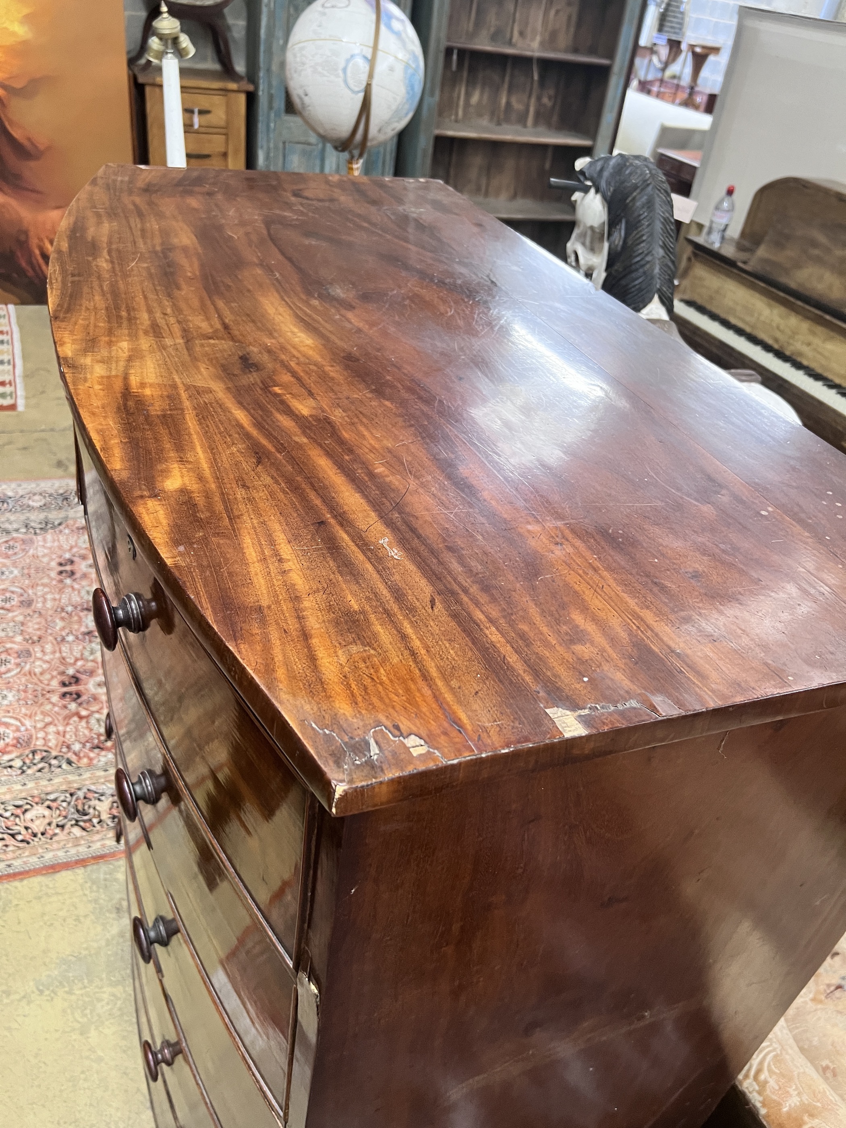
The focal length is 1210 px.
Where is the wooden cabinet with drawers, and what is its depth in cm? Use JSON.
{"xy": [199, 117], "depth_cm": 336.5}
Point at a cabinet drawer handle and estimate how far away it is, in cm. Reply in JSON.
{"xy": [121, 615], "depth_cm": 106.5}
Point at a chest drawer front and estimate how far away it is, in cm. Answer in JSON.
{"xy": [201, 730], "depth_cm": 102.4}
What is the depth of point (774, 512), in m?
1.107
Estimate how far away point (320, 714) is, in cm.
90.0
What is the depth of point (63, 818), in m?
1.935
